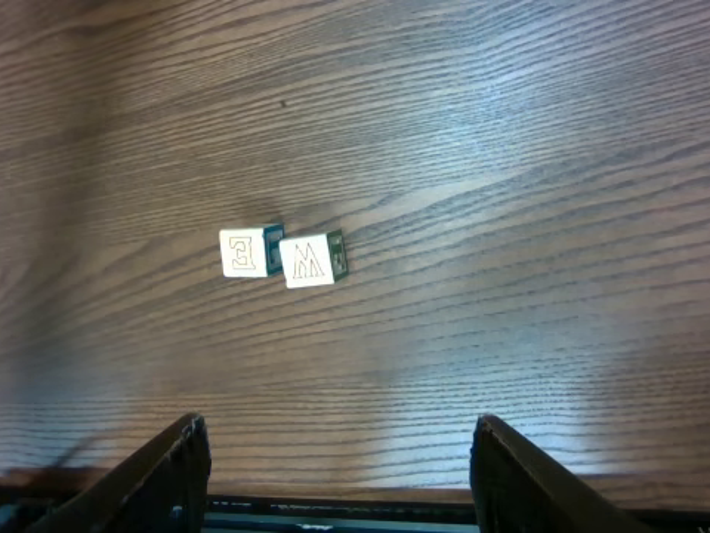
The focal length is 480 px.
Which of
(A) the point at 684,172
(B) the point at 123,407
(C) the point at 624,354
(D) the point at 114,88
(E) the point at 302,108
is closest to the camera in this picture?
(A) the point at 684,172

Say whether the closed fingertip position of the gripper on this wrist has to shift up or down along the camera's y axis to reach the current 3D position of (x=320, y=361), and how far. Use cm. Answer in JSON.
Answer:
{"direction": "down", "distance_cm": 3.0}

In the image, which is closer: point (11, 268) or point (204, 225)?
point (204, 225)

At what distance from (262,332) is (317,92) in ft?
0.54

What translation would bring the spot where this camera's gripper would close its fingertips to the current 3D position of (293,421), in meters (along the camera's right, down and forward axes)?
(-0.040, 0.075, 0.245)

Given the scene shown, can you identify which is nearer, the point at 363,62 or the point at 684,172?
the point at 684,172

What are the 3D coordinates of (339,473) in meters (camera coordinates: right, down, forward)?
(-0.011, 0.145, 0.337)

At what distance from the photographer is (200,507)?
0.09 meters

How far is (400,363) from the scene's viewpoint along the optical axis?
30.9 cm

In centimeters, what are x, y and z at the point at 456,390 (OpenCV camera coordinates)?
(6.3, 7.7, 30.2)

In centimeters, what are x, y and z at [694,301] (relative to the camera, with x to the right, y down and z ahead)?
(17.8, 1.8, 25.6)

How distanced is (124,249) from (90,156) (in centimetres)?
7.3

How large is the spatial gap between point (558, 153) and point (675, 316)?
0.11 meters

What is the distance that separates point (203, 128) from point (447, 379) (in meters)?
0.23

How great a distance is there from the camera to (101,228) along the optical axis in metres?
0.36

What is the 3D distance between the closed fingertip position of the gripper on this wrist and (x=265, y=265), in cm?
20.3

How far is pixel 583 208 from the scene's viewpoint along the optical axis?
26.3 centimetres

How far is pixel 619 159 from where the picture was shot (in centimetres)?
25.3

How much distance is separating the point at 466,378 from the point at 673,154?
16.4cm

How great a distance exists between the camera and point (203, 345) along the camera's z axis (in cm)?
35.0

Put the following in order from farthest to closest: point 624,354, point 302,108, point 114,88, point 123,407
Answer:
1. point 123,407
2. point 114,88
3. point 302,108
4. point 624,354

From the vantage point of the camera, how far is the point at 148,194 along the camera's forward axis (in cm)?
33.9

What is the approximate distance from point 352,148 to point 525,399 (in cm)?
18.3

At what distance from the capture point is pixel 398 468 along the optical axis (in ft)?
1.06

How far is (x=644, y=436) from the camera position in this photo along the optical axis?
275mm

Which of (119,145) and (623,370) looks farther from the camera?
(119,145)

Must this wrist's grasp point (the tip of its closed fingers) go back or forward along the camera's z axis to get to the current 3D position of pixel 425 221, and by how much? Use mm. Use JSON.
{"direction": "forward", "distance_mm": 193}
